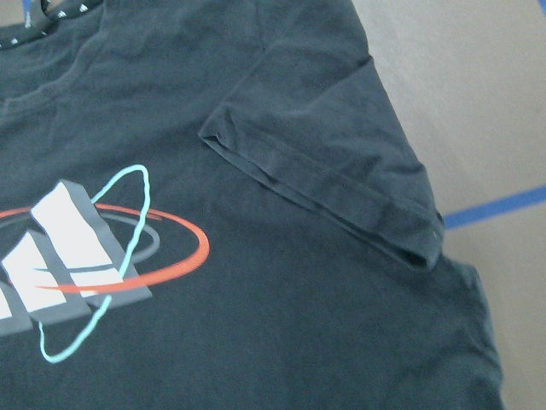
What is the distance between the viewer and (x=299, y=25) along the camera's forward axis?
28.8 cm

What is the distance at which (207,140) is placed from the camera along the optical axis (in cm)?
29.9

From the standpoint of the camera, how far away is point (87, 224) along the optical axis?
0.313 m

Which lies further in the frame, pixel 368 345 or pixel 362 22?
pixel 362 22

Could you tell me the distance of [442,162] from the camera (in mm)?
258

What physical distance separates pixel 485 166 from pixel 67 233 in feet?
1.018

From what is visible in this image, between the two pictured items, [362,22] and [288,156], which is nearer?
[288,156]

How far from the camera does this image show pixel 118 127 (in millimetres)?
322

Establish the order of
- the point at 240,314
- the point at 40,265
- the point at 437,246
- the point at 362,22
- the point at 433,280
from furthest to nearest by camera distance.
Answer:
the point at 40,265
the point at 362,22
the point at 240,314
the point at 433,280
the point at 437,246

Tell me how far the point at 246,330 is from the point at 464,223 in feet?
0.516

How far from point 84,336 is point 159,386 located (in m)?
0.073

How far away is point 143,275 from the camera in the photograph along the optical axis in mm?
293

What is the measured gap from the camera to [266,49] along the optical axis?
0.992ft

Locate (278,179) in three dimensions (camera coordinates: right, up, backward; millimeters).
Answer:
(3, 16, -269)

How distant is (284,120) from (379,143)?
0.065m

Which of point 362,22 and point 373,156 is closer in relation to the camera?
point 373,156

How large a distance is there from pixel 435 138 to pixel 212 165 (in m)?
0.158

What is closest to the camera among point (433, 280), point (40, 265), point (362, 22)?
point (433, 280)

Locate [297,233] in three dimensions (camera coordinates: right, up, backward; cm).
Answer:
(1.6, -2.0, -26.7)

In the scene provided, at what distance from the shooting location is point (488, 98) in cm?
25.9

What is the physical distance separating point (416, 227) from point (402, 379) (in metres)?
0.094

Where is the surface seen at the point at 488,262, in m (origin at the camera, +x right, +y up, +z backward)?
(0.131, -0.036, -0.241)

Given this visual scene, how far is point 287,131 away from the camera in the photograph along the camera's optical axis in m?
0.264
